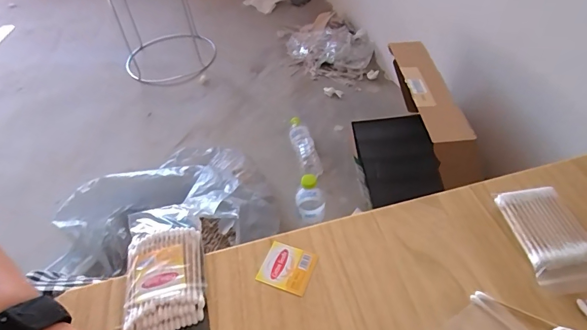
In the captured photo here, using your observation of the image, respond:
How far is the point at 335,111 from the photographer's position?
49.55 inches

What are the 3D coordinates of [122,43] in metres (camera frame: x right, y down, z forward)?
(-0.727, -0.517, 1.639)

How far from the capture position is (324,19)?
5.238 ft

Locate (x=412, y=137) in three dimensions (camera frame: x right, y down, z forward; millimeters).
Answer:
(320, -75, 1018)

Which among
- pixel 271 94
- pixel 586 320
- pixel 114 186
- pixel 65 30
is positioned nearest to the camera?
pixel 586 320

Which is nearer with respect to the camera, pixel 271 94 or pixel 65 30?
pixel 271 94

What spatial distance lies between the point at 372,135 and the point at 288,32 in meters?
0.752

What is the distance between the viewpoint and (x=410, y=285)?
0.316 meters

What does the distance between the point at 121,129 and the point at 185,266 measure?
1.158 meters

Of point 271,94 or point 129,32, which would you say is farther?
point 129,32

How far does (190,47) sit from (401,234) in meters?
1.458

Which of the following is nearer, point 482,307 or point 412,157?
point 482,307

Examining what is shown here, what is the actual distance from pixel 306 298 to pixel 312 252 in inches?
1.62

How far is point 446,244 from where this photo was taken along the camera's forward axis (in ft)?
1.096

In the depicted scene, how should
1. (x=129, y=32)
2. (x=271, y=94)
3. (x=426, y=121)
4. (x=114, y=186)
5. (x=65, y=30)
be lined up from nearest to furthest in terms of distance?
1. (x=426, y=121)
2. (x=114, y=186)
3. (x=271, y=94)
4. (x=129, y=32)
5. (x=65, y=30)

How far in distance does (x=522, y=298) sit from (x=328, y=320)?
14.9 centimetres

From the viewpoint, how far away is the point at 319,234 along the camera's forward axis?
1.156 ft

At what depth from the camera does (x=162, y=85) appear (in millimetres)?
1495

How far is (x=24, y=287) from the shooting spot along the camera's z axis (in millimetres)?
262

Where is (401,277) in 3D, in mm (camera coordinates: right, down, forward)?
(90, 93, 322)

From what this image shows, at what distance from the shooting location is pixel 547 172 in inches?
14.83

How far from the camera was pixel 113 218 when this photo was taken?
0.903m

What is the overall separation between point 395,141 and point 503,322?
2.518 feet
